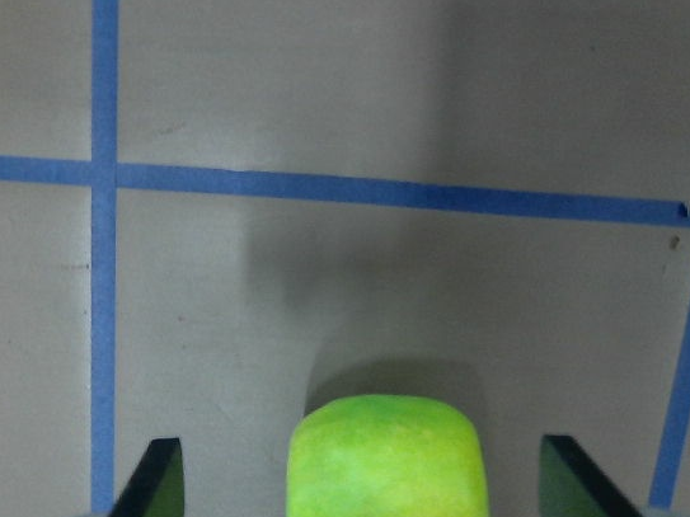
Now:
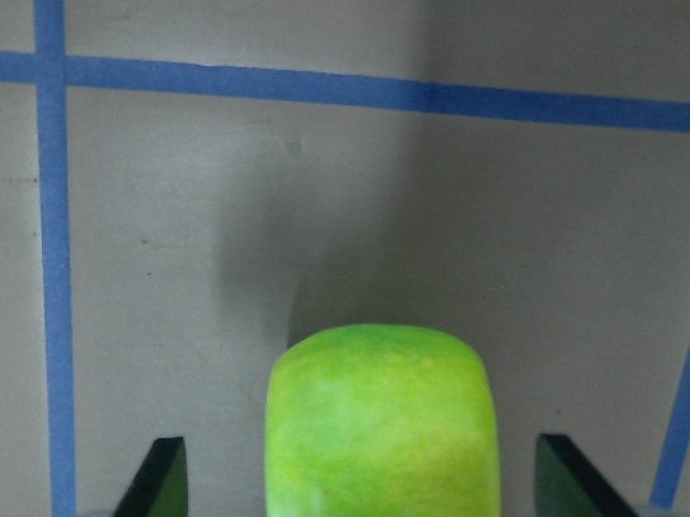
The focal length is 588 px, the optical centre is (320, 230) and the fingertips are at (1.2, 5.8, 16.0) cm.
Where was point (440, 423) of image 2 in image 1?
[437, 488]
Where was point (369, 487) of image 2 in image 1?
out of view
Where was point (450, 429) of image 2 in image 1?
[446, 493]
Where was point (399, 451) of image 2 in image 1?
[402, 513]
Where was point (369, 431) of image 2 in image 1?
[376, 494]
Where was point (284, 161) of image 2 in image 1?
[302, 251]
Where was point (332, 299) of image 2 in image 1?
[344, 369]
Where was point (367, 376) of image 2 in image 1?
[374, 446]
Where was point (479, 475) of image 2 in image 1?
out of view
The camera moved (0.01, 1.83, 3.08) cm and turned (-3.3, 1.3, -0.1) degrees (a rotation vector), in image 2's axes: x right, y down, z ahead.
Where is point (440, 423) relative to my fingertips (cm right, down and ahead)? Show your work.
Same point in image 1: (437, 488)
Lens distortion: small
Corrected for the turn = (437, 488) rotated by (3.3, -1.3, 0.1) degrees = (420, 448)
Parallax in y = 448 - 423 = 25 px
Pixels from centre = 448 - 230 = 218 px
Depth = (focal length * move down - pixels from centre * move ahead) / parallax = (588 * 1.83 - 218 * 3.08) / 25 = (1076.04 - 671.44) / 25 = 404.6 / 25 = 16.2 cm
Right of the camera = (x - centre x) * depth / focal length = (440 - 320) * 16.2 / 588 = 3.3 cm
Down from the camera = (y - centre y) * depth / focal length = (423 - 230) * 16.2 / 588 = 5.3 cm
From the fingertips = (right, down, depth) - fingertips = (3.3, 5.3, 16.2) - (1.2, 5.8, 16.0) = (2.1, -0.5, 0.2) cm
If I closed now, would that point be between the fingertips? maybe
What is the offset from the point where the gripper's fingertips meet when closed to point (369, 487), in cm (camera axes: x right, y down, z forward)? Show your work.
Same point in image 1: out of view, so can't triangulate
Depth ≈ 15.5 cm
Right of the camera = (x - centre x) * depth / focal length = (369 - 320) * 15.5 / 588 = 1.3 cm
Down from the camera = (y - centre y) * depth / focal length = (487 - 230) * 15.5 / 588 = 6.8 cm
From the fingertips = (right, down, depth) - fingertips = (1.3, 6.8, 15.5) - (1.2, 5.8, 16.0) = (0.1, 1.0, -0.5) cm
If I closed now, would that point be between the fingertips? yes
